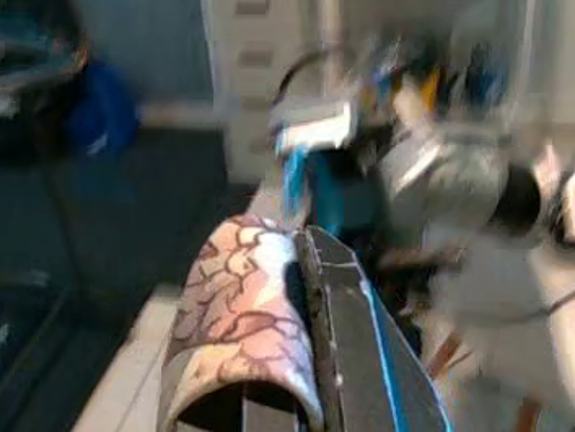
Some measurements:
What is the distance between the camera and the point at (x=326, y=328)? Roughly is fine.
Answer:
The camera is 8 cm from the point at (x=326, y=328).
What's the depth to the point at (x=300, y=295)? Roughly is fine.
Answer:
Around 8 cm.
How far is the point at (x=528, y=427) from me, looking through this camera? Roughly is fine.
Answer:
The camera is 87 cm from the point at (x=528, y=427).
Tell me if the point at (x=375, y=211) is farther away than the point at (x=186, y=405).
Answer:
Yes
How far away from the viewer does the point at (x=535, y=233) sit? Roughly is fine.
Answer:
48 cm.
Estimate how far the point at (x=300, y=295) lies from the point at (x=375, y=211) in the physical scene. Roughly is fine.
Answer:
Straight line: 28 cm.
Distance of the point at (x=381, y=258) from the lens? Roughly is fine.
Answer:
About 37 cm.
